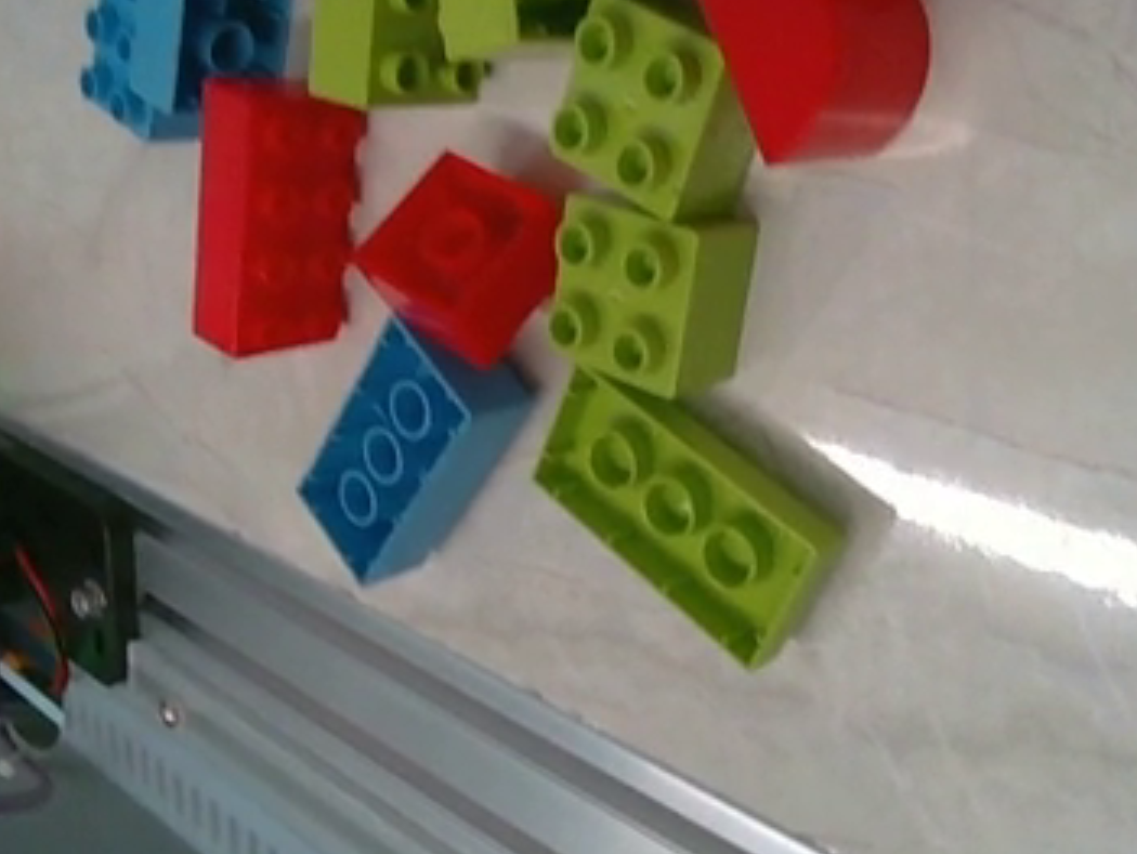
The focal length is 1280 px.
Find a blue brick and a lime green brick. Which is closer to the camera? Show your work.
Blue brick: pixel (430, 423), depth ~ 27.8 cm
Lime green brick: pixel (726, 543), depth ~ 24.7 cm
Comparison: 24.7 < 27.8
Answer: lime green brick
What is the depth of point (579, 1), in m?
0.239
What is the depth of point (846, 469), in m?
0.234
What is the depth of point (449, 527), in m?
0.306
